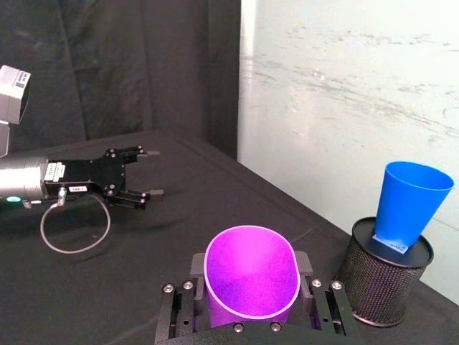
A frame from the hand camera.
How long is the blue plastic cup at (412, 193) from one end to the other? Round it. Roughly 4 in at its longest.
